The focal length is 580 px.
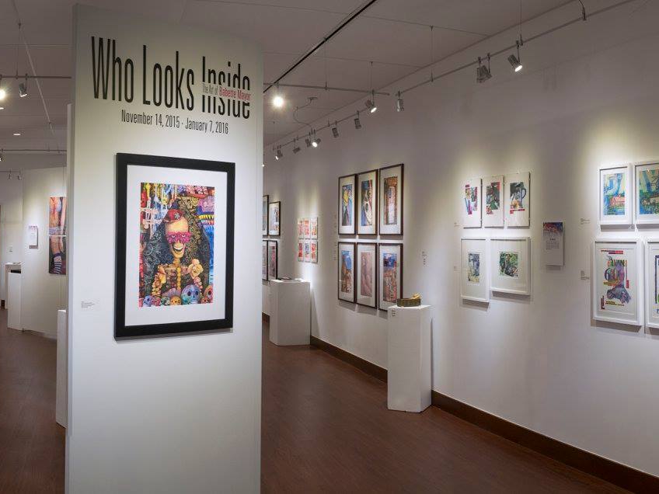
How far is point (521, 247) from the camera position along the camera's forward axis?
537 cm

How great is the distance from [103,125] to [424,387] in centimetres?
440

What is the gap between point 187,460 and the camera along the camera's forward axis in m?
3.20

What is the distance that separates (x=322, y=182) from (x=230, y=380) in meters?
5.78

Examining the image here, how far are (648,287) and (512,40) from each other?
91.9 inches

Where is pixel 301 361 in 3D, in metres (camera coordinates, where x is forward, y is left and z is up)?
(8.02, 0.44, -1.56)

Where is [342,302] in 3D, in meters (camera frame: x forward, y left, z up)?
(8.29, -0.11, -0.77)

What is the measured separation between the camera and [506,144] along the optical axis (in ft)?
18.1

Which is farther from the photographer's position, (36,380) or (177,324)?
(36,380)

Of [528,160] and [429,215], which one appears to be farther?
[429,215]

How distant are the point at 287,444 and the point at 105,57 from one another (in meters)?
3.32

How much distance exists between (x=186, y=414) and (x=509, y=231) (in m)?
3.44

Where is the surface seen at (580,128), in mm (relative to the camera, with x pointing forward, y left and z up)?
(4881, -1812, 890)

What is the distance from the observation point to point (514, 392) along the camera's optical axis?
5405 mm

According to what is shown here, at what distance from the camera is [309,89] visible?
7.28 meters

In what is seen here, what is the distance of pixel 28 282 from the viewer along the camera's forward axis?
9148 millimetres

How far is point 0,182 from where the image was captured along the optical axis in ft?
39.1

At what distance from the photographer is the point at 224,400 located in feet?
11.0

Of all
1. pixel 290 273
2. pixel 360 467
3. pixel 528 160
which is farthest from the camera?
pixel 290 273

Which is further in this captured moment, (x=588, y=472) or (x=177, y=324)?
(x=588, y=472)

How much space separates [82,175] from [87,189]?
0.07m

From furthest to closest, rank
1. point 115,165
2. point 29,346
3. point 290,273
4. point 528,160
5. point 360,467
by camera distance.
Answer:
point 290,273 → point 29,346 → point 528,160 → point 360,467 → point 115,165

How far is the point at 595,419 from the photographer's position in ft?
15.5
